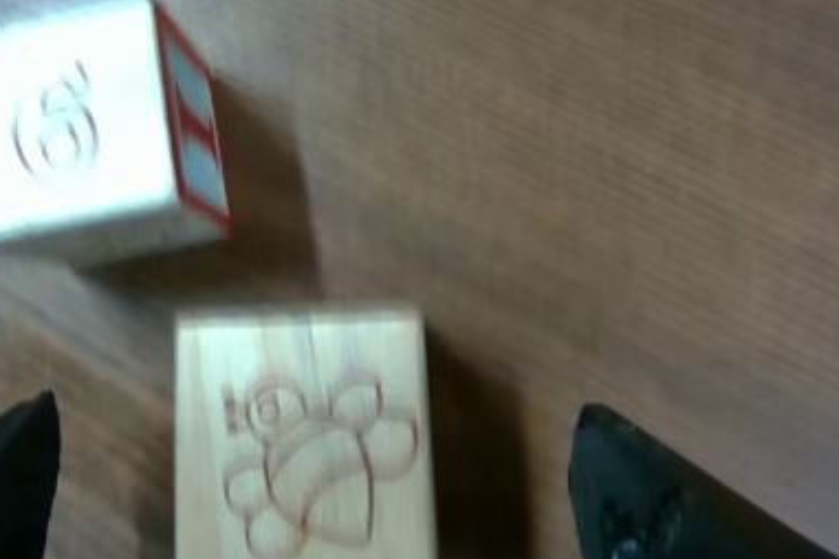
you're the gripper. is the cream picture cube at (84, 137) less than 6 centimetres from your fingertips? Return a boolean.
true
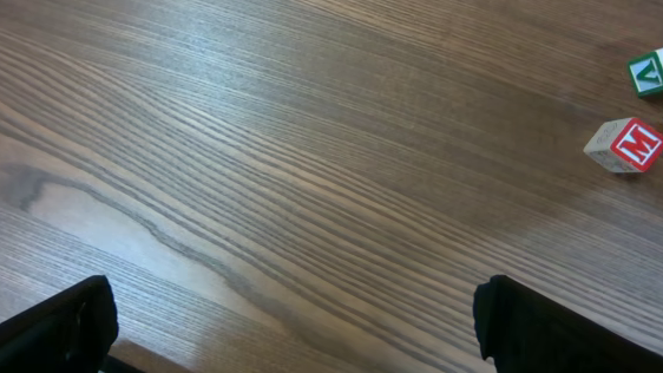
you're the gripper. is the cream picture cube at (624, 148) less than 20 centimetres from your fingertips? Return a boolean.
false
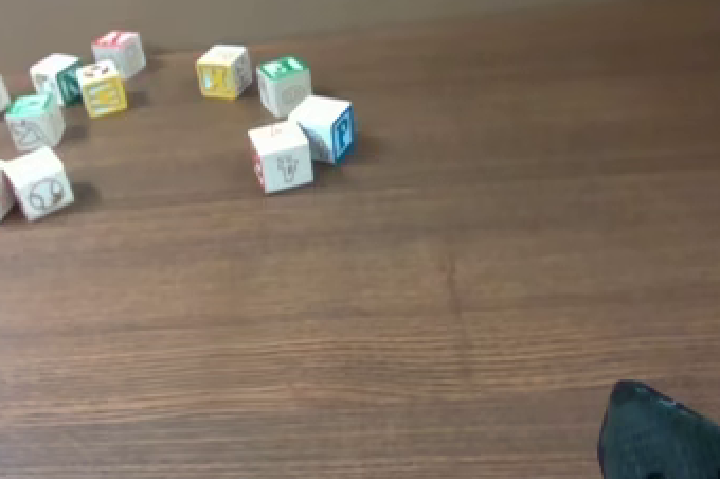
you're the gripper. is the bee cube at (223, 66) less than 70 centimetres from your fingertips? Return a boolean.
true
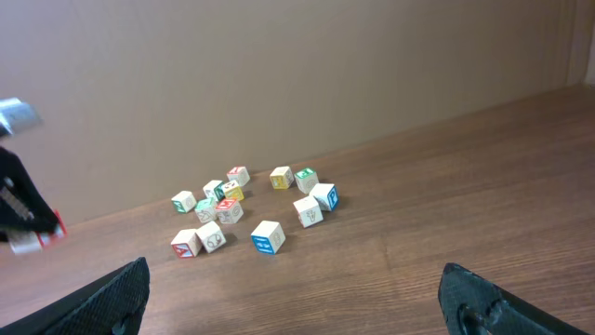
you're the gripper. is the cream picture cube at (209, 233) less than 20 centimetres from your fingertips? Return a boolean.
false
